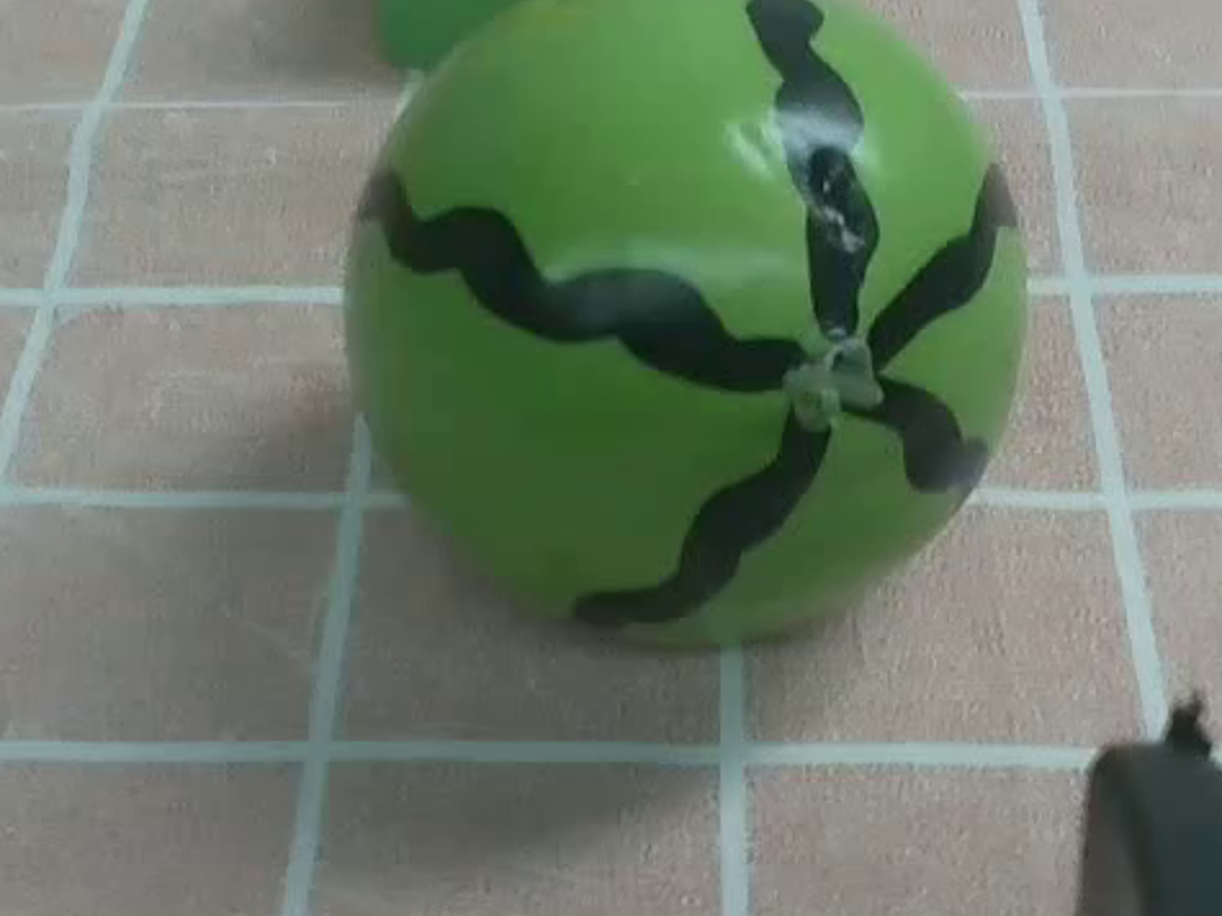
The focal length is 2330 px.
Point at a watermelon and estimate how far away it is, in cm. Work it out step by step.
Location: (683, 307)
Endpoints: (361, 208), (1014, 394)
Size in the image = sqrt((1014 - 361)^2 + (394 - 208)^2) = 679 px
Physical size ≈ 7.2 cm
Distance from the camera = focal length * physical size / size in the image = 2330 * 7.2 / 679 = 24.7 cm
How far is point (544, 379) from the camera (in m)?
0.229
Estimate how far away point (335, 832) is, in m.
0.262
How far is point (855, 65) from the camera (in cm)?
24.2
